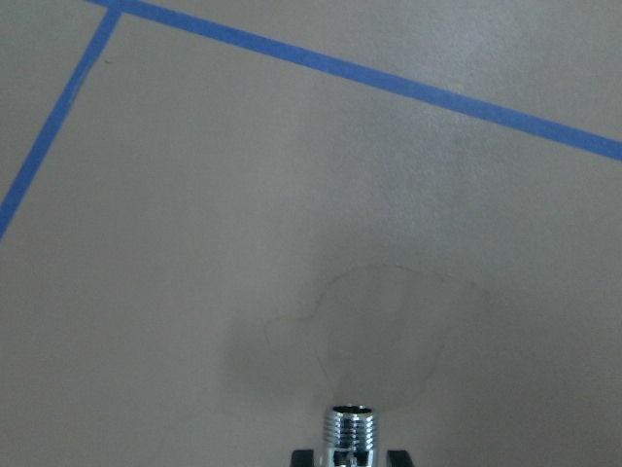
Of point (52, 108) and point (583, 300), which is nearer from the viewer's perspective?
point (583, 300)

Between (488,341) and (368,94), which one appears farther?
(368,94)

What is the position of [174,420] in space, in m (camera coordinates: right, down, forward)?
(-0.067, 0.092, 0.219)

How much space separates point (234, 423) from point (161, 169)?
0.139 meters

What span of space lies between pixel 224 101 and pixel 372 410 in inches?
7.17

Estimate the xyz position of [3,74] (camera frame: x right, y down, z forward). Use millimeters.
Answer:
(-187, -96, 271)

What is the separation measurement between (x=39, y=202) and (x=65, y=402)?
0.356 feet

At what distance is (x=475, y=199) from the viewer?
23.3 centimetres

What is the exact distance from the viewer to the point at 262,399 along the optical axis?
0.714 ft

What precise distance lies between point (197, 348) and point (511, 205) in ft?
0.578

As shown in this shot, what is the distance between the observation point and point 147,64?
26.4cm

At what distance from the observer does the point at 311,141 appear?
0.247m

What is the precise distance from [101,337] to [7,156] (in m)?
0.121

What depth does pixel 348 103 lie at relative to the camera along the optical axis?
251mm

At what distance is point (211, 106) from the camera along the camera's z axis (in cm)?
25.6

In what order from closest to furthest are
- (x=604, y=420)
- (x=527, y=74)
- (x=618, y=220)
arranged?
(x=604, y=420), (x=618, y=220), (x=527, y=74)

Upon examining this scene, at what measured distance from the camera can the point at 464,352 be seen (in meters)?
0.216

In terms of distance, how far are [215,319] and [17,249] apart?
118 millimetres

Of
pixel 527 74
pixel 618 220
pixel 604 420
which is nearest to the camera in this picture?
pixel 604 420

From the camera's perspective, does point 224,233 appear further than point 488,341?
Yes

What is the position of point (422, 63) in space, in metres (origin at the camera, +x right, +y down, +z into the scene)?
(0.063, -0.095, 0.253)

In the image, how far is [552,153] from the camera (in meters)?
0.236

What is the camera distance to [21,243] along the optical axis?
9.66 inches
